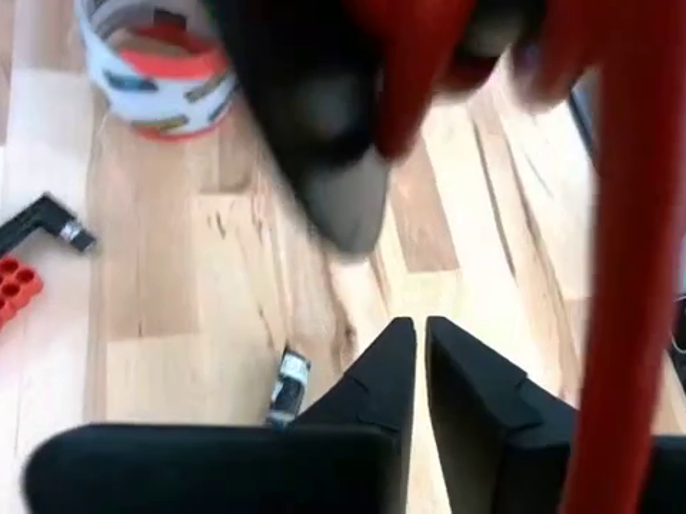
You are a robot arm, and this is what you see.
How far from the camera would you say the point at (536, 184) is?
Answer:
About 38.5 centimetres.
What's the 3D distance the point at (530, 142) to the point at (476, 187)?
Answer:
9.2 centimetres
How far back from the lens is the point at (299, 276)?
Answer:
It's 27.7 centimetres away.
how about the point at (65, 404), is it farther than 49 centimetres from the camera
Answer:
No.
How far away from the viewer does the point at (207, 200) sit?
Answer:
About 27.5 centimetres from the camera.
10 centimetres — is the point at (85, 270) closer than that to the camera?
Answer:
No.
